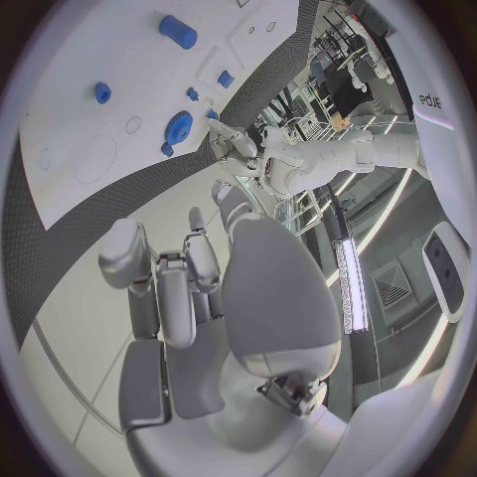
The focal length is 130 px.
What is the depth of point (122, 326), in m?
0.792
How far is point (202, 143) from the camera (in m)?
0.392
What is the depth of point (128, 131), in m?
0.131
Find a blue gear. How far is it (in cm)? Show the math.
Location: (178, 129)
Opposite edges: (170, 144), (187, 111)
Span in pixels = √((187 - 170)² + (144 - 111)²) = 37 px
Physical span ≈ 6.0 cm
Distance from the camera = focal length × physical span / span in pixels = 130 × 6.0 / 37 = 21.1 cm
